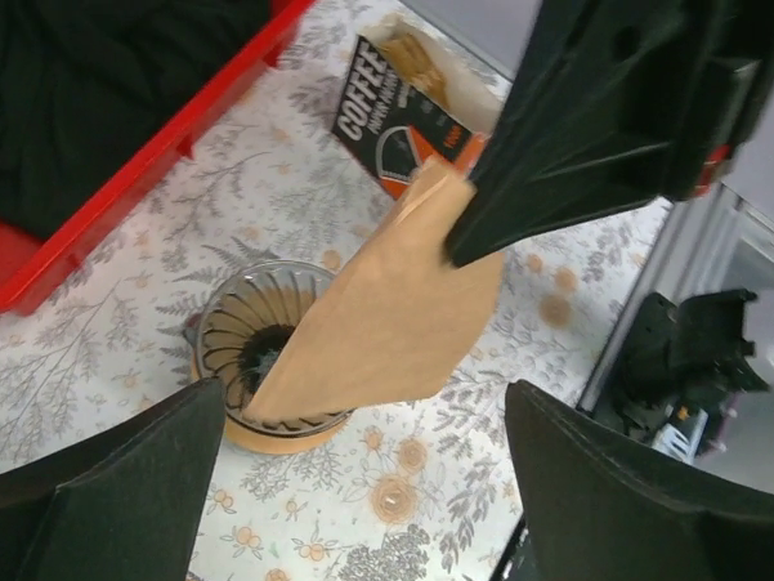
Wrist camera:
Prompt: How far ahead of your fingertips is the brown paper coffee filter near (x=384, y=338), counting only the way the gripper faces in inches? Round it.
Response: ~2 inches

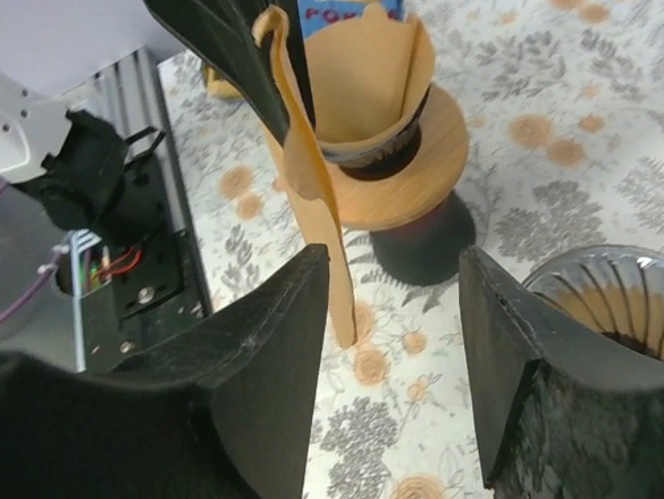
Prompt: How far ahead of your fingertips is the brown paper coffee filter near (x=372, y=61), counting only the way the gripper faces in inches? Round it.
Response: ~8 inches

